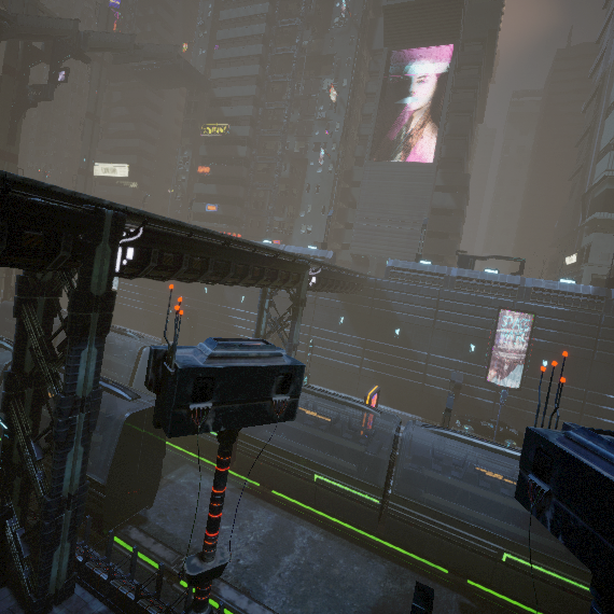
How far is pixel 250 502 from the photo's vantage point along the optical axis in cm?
1866

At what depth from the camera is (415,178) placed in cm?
4219

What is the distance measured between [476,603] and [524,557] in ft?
10.2

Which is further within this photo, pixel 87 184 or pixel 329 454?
pixel 87 184

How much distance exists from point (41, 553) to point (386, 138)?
68.3 meters

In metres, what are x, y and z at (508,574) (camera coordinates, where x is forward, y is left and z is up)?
(13.87, -8.03, -10.57)

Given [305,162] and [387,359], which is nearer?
[387,359]

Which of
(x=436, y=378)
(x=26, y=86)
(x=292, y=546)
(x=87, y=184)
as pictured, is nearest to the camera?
(x=292, y=546)

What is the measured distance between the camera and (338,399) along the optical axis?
17829mm

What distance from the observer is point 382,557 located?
16.3 m

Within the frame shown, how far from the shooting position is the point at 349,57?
155ft

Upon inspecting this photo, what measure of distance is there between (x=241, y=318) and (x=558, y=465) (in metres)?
37.0

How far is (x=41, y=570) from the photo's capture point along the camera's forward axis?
10.5 meters

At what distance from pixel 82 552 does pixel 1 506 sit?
3137 mm

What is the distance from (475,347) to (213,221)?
41.6 metres

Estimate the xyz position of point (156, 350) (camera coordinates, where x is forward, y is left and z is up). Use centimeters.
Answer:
(646, 275, -78)

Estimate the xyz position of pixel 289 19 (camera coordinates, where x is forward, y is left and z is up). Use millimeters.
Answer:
(48838, 2548, 42149)

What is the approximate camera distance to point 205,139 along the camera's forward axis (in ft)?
179

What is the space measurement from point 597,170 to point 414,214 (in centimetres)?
2610

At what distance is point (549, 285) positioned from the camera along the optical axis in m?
27.9

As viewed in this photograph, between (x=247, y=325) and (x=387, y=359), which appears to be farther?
(x=247, y=325)

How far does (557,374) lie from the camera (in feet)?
90.2

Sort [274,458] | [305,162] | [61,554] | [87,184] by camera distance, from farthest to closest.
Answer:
1. [87,184]
2. [305,162]
3. [274,458]
4. [61,554]
